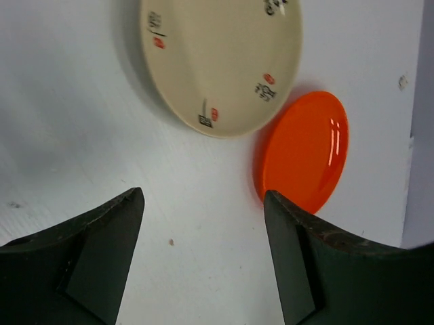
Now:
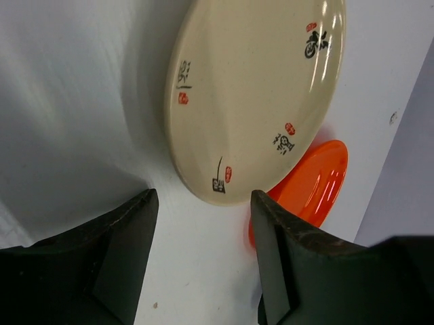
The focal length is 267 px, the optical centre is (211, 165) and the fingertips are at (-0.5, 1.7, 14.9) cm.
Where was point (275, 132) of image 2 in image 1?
[255, 82]
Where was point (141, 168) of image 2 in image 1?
[134, 105]
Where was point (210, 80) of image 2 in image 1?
[180, 30]
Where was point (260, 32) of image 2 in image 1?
out of view
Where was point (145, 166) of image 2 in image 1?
[136, 106]
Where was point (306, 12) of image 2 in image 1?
out of view
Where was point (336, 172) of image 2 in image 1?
[336, 122]
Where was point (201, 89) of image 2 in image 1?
[175, 38]
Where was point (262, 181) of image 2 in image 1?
[250, 122]
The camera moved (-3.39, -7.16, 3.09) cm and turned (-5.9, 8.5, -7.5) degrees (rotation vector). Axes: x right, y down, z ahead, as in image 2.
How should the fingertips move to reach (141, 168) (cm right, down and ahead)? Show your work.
Match in image 1: (134, 105)
Lens distortion: small
With the camera's turn undone = (134, 105) rotated by (5.9, -8.5, 7.5) degrees = (97, 58)
Parallax in y = 58 − 168 = -110 px
Pixels from centre = 58 − 165 = -107 px
Depth = (focal length × move down − pixels from centre × move ahead) ÷ parallax = (267 × (-7.16) − (-107) × 3.09) ÷ (-110) = (-1911.72 − (-330.63)) ÷ (-110) = -1581.09 ÷ (-110) = 14.4 cm
Right of the camera = (x − centre x) × depth ÷ focal length = (141 − 211) × 14.4 ÷ 267 = -3.8 cm
Down from the camera = (y − centre y) × depth ÷ focal length = (168 − 165) × 14.4 ÷ 267 = 0.2 cm
Offset = (right, down, depth) − fingertips = (-3.8, 0.2, 14.4) − (-0.5, 1.7, 14.9) = (-3.3, -1.5, -0.5) cm
Between the fingers? maybe
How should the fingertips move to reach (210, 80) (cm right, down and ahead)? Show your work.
Match in image 1: (180, 30)
Lens distortion: small
With the camera's turn undone = (180, 30) rotated by (5.9, -8.5, 7.5) degrees = (157, -16)
Parallax in y = -16 − 80 = -96 px
Pixels from centre = -16 − 165 = -181 px
Depth = (focal length × move down − pixels from centre × move ahead) ÷ parallax = (267 × (-7.16) − (-181) × 3.09) ÷ (-96) = (-1911.72 − (-559.29)) ÷ (-96) = -1352.43 ÷ (-96) = 14.1 cm
Right of the camera = (x − centre x) × depth ÷ focal length = (210 − 211) × 14.1 ÷ 267 = -0.1 cm
Down from the camera = (y − centre y) × depth ÷ focal length = (80 − 165) × 14.1 ÷ 267 = -4.5 cm
Offset = (right, down, depth) − fingertips = (-0.1, -4.5, 14.1) − (-0.5, 1.7, 14.9) = (0.4, -6.2, -0.8) cm
Between the fingers? no
